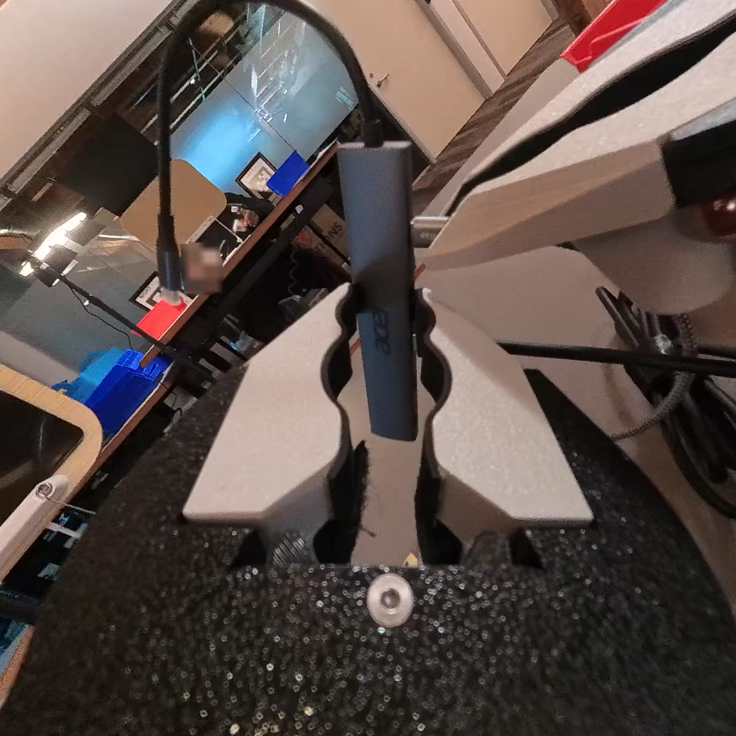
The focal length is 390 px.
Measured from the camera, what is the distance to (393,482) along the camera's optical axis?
11.44 inches

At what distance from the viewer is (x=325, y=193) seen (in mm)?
1609

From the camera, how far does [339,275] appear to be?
7.682 feet

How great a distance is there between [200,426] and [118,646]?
1.43 inches

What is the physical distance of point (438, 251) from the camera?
108 millimetres

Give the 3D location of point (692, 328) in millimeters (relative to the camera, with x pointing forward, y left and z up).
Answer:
(179, -156, 20)

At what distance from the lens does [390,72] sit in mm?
3513

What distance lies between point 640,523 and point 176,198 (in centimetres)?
171.7

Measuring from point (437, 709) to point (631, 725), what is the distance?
0.020 m

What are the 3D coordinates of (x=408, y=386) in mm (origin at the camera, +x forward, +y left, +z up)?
(147, -16, -6)

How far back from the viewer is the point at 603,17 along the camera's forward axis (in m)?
0.250

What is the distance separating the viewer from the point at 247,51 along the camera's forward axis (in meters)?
3.181

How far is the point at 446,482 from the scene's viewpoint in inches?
2.82

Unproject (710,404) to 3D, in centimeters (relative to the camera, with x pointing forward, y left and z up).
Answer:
(15.3, -13.9, -1.4)

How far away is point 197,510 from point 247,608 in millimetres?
21

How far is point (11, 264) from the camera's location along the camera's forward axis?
3366mm
